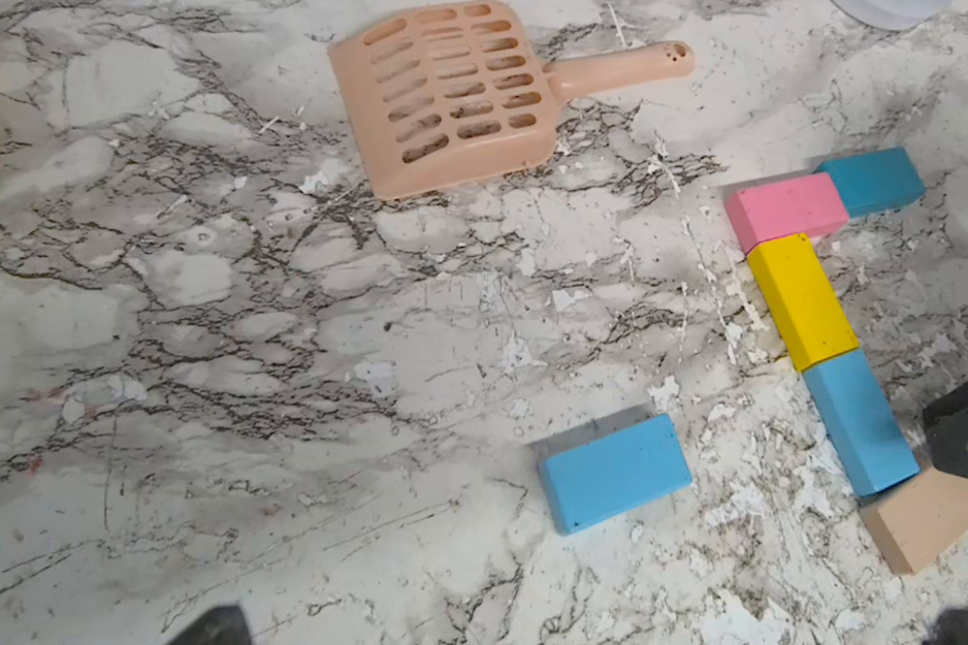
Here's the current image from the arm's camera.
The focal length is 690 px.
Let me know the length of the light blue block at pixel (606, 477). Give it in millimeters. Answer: 58mm
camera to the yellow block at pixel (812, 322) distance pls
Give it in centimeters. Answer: 33.3cm
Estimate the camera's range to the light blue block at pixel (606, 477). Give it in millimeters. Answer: 280mm
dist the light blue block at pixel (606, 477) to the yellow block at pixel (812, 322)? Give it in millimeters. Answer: 125mm
